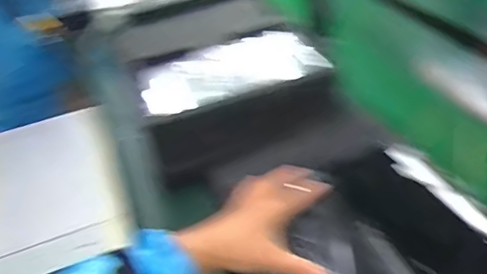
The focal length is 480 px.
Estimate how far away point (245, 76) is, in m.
0.76
